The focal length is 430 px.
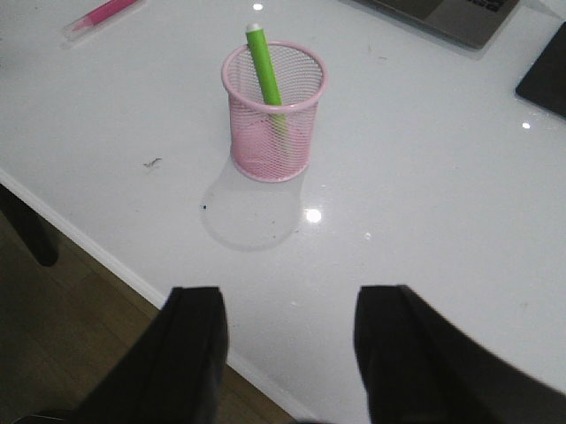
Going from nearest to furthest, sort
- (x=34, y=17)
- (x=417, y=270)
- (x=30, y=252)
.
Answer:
(x=417, y=270) < (x=34, y=17) < (x=30, y=252)

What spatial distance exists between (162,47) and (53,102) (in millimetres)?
142

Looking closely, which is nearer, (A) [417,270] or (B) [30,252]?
(A) [417,270]

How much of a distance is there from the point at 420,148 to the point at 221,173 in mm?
208

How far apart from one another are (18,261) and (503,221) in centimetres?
125.4

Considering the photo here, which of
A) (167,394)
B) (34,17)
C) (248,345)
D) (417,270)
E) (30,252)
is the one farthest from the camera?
(30,252)

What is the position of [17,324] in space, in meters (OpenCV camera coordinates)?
(-0.676, 0.316, 1.128)

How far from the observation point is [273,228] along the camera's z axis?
1.284 ft

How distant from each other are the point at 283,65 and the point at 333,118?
0.330 feet

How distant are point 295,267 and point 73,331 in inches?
38.16

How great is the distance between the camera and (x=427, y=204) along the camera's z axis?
0.416 metres

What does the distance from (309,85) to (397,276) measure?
0.599 feet

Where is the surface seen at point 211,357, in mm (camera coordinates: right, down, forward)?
(-15, 33, 93)

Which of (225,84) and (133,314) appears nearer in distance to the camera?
(225,84)

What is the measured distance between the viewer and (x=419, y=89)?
0.509 meters

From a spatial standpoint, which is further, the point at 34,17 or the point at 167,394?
the point at 34,17

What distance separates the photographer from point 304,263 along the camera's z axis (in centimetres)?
37.3

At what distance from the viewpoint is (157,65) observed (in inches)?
19.97

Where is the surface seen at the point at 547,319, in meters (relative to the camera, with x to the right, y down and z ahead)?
(0.217, 0.095, 0.356)

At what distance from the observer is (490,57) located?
0.550 m

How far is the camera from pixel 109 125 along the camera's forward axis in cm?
45.1

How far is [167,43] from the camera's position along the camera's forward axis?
53.2cm

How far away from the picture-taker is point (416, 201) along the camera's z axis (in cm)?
41.6
